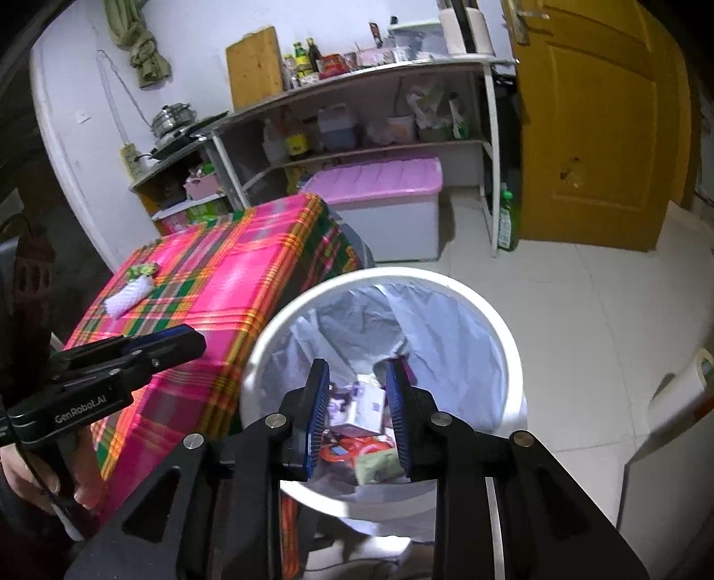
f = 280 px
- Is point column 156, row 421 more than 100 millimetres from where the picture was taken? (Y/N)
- Y
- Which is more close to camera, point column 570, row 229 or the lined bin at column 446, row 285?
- The lined bin at column 446, row 285, I think.
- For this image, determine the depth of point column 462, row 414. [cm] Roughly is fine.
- Approximately 24 centimetres.
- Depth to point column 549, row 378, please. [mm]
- 594 millimetres, roughly.
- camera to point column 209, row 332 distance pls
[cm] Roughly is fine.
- Roughly 26 centimetres from the viewpoint.
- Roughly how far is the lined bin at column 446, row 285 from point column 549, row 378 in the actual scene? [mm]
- roughly 593 millimetres
